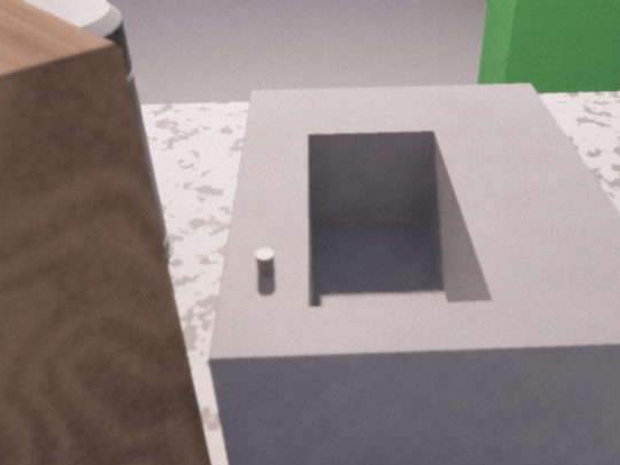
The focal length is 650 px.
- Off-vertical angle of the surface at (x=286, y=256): 90°
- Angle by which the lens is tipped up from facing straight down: 55°
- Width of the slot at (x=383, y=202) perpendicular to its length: 2.1 inches
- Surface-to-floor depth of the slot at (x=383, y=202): 1.8 inches
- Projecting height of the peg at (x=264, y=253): 0.3 inches
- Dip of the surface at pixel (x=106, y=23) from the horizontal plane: 44°
